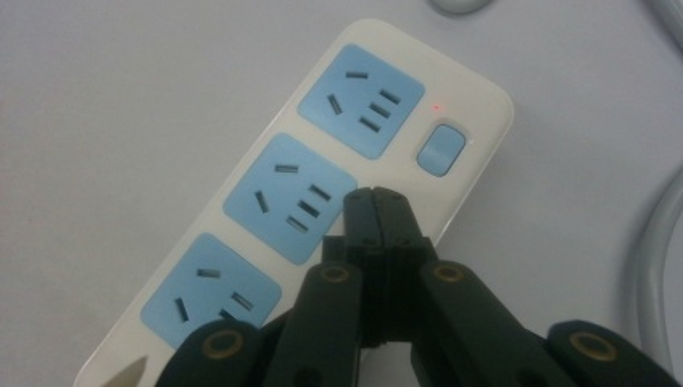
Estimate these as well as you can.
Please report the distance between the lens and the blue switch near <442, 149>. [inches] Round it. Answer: Maybe 5 in.
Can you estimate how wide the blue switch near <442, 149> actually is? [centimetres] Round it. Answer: I'd say 1 cm.
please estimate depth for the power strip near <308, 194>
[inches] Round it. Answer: 5 in, roughly.
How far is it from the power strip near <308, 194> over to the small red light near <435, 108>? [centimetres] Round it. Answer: Just about 5 cm.
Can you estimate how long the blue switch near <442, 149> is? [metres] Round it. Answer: 0.02 m end to end.
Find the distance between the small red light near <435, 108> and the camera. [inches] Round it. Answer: Roughly 5 in from the viewpoint.
